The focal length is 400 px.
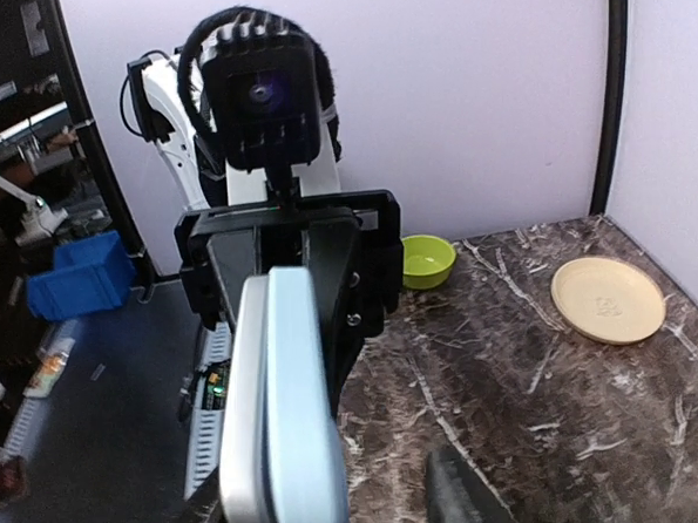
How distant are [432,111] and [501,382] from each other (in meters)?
0.467

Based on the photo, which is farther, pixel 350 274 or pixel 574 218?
pixel 574 218

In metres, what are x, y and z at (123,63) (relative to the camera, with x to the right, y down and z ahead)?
(-0.373, -0.330, 0.541)

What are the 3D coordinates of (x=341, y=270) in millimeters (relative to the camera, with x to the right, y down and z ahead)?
(-2, 3, 142)

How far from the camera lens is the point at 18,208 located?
0.964m

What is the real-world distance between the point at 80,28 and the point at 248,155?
25.32 inches

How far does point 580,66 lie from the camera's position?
0.646 m

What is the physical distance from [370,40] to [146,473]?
722mm

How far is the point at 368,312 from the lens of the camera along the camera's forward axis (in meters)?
0.192

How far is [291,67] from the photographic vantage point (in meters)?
0.113

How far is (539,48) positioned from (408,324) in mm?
557

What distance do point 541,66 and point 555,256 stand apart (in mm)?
362

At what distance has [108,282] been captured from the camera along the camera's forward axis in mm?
678

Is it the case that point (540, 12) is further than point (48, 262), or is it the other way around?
point (48, 262)

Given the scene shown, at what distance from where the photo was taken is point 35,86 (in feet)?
1.927

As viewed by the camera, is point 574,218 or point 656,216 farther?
point 574,218

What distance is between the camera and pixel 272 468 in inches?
2.59

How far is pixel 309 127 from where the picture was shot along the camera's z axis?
0.434 ft

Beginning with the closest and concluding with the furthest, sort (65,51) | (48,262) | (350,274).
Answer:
(350,274), (65,51), (48,262)

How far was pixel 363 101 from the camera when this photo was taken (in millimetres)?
649

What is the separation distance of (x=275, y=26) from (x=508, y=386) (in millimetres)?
503

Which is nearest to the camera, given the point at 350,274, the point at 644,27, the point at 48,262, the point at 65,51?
the point at 350,274

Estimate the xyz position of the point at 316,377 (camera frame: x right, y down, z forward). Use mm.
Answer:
(-7, 24, 82)
